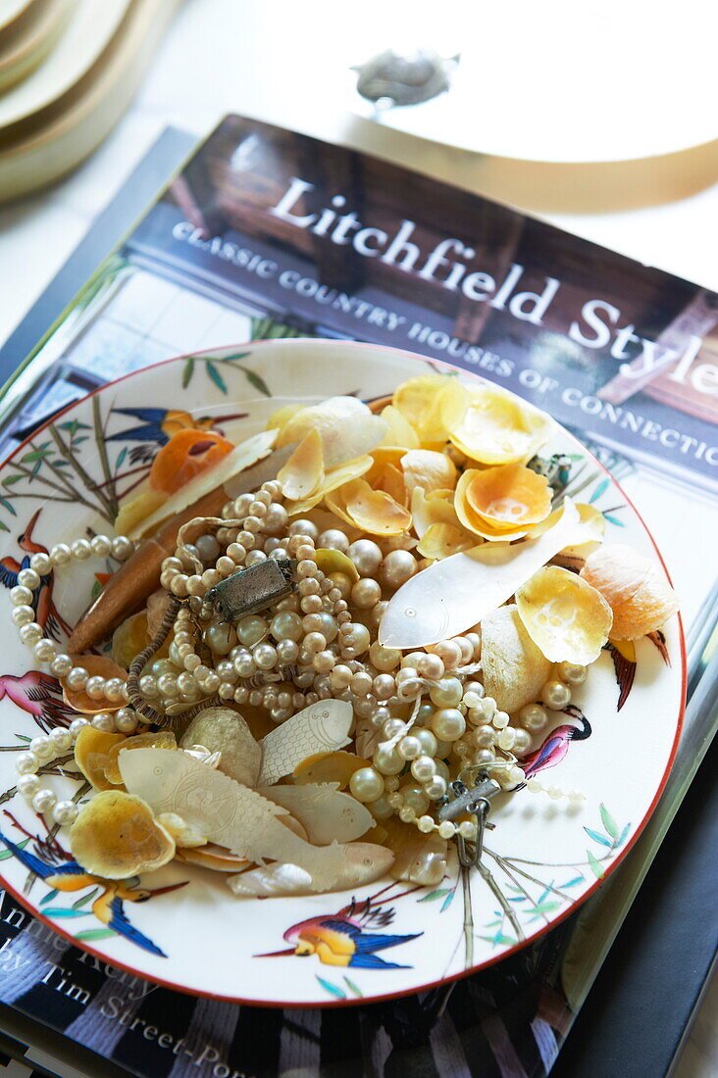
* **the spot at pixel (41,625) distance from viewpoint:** 432 millimetres
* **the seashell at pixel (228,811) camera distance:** 384 millimetres
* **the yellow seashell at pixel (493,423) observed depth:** 442 millimetres
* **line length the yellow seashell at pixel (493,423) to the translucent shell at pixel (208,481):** 91 millimetres
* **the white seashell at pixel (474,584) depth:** 411 millimetres
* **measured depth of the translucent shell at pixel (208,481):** 443 millimetres
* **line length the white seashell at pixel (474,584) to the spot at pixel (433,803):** 64 millimetres
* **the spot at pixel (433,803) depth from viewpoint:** 396 millimetres
